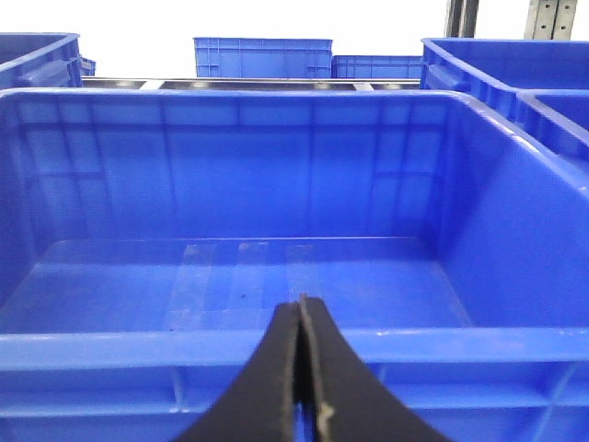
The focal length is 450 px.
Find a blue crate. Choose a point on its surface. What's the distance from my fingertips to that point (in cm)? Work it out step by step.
Where the fingertips would meet: pixel (300, 334), depth ≈ 11.7 cm
Blue crate: pixel (222, 57), depth ≈ 108.9 cm
Ahead = object depth - fingertip depth = 108.9 - 11.7 = 97.2 cm
Right of the fingertips ≈ -18.3 cm
Down from the fingertips ≈ -40.2 cm
Total distance = √(ahead² + right² + down²) = √(97.2² + (-18.3)² + (-40.2)²) = 106.8 cm
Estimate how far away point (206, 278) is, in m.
0.41
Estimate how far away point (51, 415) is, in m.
0.17
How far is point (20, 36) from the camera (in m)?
0.65
